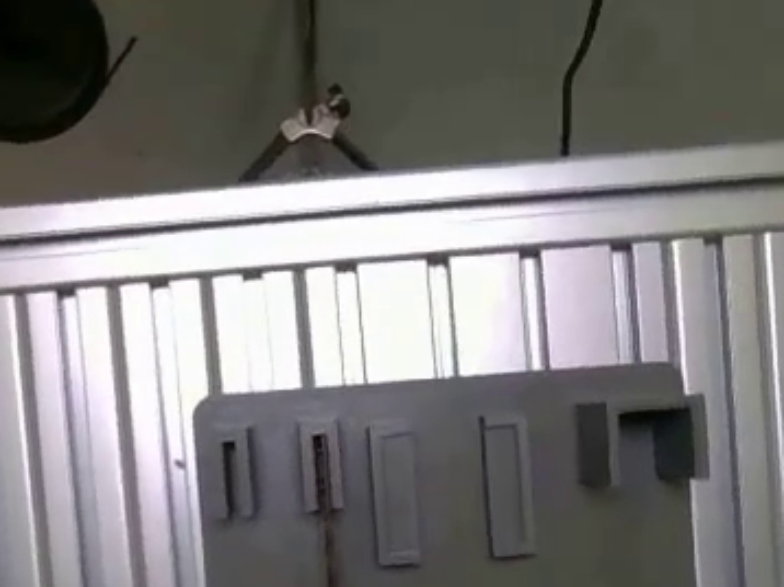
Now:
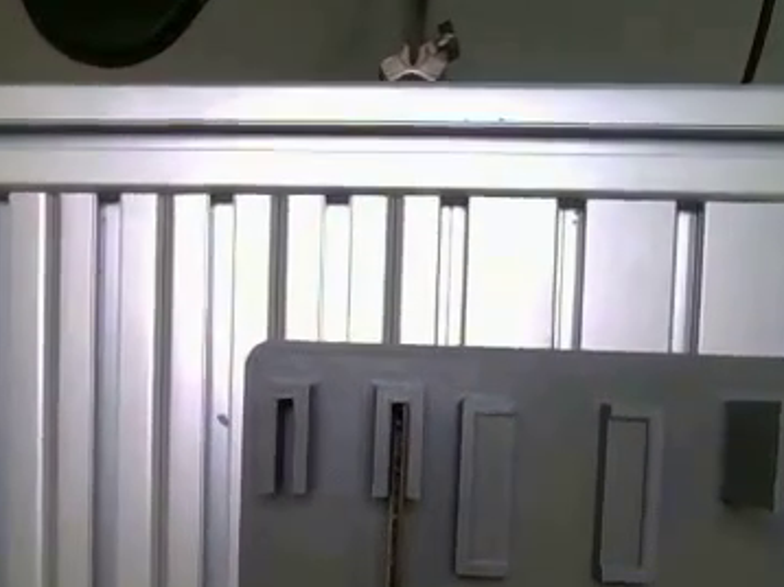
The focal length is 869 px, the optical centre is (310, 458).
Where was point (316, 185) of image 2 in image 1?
[234, 267]
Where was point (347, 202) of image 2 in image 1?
[260, 277]
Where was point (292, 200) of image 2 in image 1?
[216, 280]
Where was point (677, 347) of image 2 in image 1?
[535, 364]
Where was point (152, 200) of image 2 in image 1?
[102, 291]
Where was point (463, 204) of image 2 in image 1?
[352, 270]
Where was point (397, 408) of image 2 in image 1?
[317, 439]
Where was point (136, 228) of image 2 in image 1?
[91, 316]
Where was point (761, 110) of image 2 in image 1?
[572, 175]
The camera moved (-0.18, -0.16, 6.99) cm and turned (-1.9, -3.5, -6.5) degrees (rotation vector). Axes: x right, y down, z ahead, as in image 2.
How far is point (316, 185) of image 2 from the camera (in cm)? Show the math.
Same point in image 1: (234, 267)
Lens distortion: small
Corrected for the turn = (234, 267) rotated by (1.9, 3.5, 6.5) degrees = (311, 233)
Disparity in y = 233 - 185 = 48 px
Pixels from centre = 233 - 458 = -225 px
Depth = (focal length · move down - pixels from centre · move ahead) / disparity = (869 · (-0.16) - (-225) · 6.99) / 48 = (-139.04 - (-1572.75)) / 48 = 1433.71 / 48 = 29.9 cm
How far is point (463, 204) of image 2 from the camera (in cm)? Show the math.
Same point in image 1: (352, 270)
Lens distortion: small
Corrected for the turn = (352, 270) rotated by (1.9, 3.5, 6.5) degrees = (429, 248)
Disparity in y = 248 - 204 = 44 px
Pixels from centre = 248 - 458 = -210 px
Depth = (focal length · move down - pixels from centre · move ahead) / disparity = (869 · (-0.16) - (-210) · 6.99) / 44 = (-139.04 - (-1467.9)) / 44 = 1328.86 / 44 = 30.2 cm
